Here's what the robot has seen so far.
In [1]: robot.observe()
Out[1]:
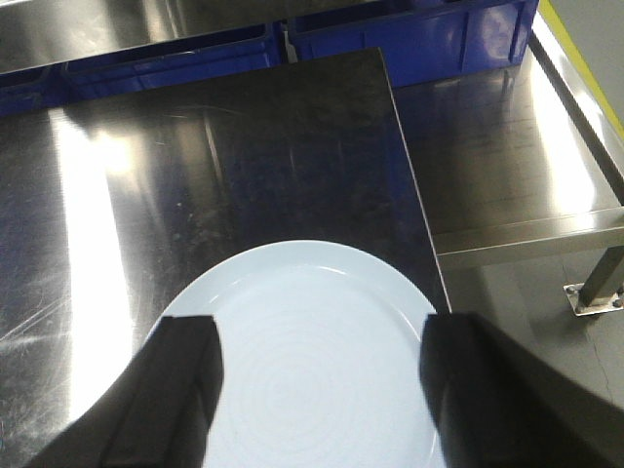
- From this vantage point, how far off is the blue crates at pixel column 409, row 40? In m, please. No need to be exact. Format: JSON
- {"result_m": 0.96}
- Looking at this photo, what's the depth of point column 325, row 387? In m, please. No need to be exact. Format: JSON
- {"result_m": 0.27}
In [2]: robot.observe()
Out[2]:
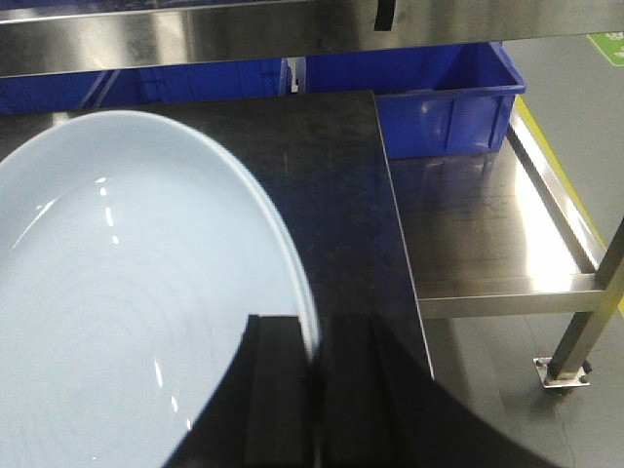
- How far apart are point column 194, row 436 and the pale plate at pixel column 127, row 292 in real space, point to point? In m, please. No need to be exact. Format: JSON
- {"result_m": 0.10}
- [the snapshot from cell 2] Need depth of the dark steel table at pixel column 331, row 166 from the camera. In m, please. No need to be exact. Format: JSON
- {"result_m": 0.46}
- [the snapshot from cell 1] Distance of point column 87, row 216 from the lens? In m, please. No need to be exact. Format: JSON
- {"result_m": 0.39}
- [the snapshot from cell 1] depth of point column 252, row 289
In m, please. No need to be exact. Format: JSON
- {"result_m": 0.31}
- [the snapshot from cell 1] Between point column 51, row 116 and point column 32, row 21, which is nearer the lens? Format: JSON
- {"result": "point column 32, row 21"}
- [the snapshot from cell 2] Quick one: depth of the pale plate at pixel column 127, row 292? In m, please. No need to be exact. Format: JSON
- {"result_m": 0.17}
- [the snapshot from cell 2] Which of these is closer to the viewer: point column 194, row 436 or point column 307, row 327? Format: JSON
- {"result": "point column 194, row 436"}
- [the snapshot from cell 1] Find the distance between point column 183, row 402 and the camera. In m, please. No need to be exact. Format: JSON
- {"result_m": 0.09}
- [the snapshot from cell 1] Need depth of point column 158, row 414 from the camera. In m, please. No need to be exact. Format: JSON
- {"result_m": 0.08}
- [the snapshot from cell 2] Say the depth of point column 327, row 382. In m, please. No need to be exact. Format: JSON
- {"result_m": 0.09}
